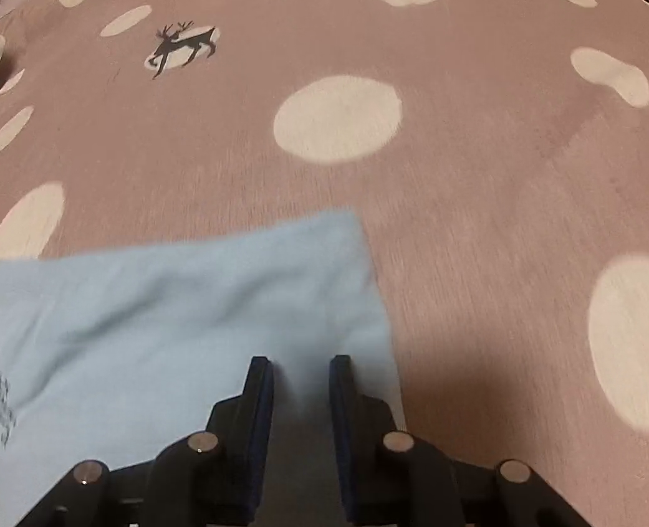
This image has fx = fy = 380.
Query: At what distance from the camera does the bed at x=493, y=128 appear?
A) 108 mm B) 257 mm C) 167 mm
Result: C)
Query: For this image, determine the depth of pixel x=77, y=413.
A) 76 mm B) 184 mm C) 118 mm
Result: C)
Query: Could you estimate how far pixel x=423, y=430 is from the camera?
A) 28 mm B) 55 mm C) 106 mm
Result: C)
Query: I'm wondering how far the bed at x=493, y=128 is from pixel x=565, y=261.
A) 46 mm B) 76 mm
Result: B)
Query: Depth reading at pixel x=101, y=388?
A) 256 mm B) 122 mm
Result: B)
Query: Depth reading at pixel x=565, y=261?
A) 128 mm B) 52 mm C) 82 mm
Result: A)
